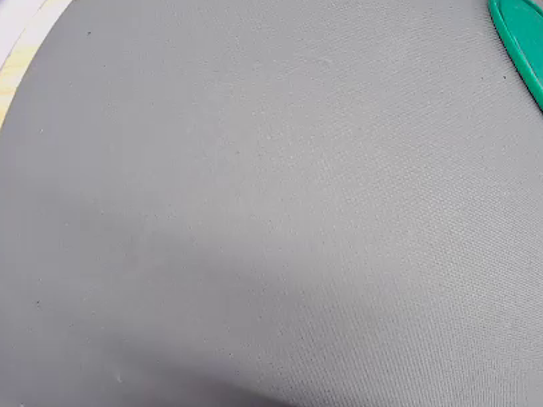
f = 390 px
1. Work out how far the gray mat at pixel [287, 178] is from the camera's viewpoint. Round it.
3 inches
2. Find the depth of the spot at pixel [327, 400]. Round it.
3 inches
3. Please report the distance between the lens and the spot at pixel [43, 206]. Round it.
3 inches
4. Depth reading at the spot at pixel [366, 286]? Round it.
3 inches
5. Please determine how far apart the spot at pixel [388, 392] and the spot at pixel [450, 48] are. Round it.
4 inches
